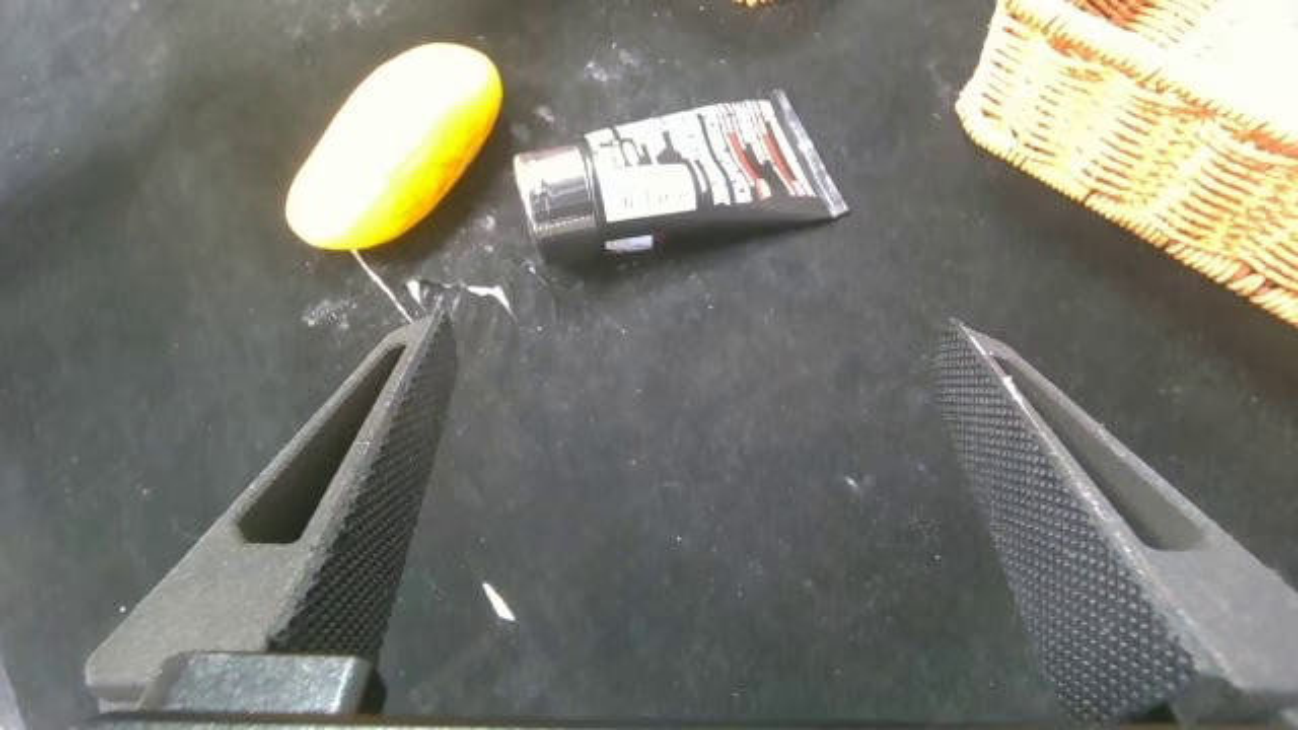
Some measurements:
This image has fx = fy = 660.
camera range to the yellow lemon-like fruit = 29.4 centimetres
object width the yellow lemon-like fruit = 6.1 centimetres
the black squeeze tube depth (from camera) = 26.9 centimetres
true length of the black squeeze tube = 13.0 centimetres
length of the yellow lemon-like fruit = 11.6 centimetres
